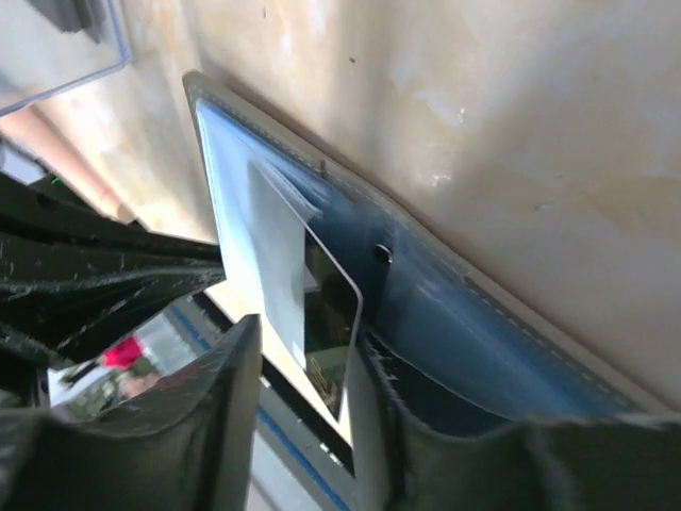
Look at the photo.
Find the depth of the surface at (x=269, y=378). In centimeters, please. The surface at (x=269, y=378) has a depth from the camera of 29.5 cm.
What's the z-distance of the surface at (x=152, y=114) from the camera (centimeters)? Relative to the camera, the surface at (x=152, y=114) sits at a depth of 19.8 cm.
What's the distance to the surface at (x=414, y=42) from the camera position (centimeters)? The camera sees the surface at (x=414, y=42) at a depth of 8.0 cm.
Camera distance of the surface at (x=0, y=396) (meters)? The depth of the surface at (x=0, y=396) is 0.164 m.
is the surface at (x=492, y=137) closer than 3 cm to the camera No
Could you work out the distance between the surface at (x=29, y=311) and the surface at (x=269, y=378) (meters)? The distance of the surface at (x=29, y=311) from the surface at (x=269, y=378) is about 0.161 m.
